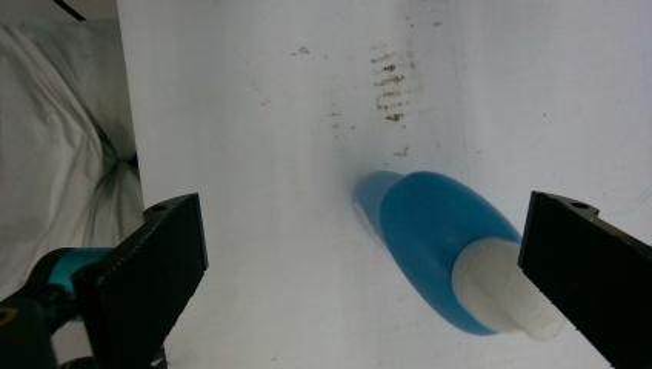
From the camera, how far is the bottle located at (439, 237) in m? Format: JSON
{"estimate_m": 0.142}
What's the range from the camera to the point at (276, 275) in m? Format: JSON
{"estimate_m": 0.311}
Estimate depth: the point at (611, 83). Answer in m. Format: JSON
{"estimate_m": 0.311}
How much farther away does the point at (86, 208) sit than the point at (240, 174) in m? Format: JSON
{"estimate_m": 0.102}
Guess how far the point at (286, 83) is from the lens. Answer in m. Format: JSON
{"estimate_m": 0.307}
